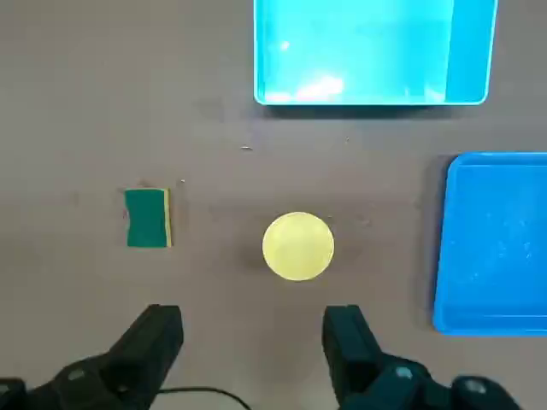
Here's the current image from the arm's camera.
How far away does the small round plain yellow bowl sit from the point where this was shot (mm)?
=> 549
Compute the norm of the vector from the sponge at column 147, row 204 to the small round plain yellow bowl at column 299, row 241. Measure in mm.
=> 274
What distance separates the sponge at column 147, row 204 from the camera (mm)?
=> 580
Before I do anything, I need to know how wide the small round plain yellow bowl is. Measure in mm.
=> 118
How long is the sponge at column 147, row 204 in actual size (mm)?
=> 108
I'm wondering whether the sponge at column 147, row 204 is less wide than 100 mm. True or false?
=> True
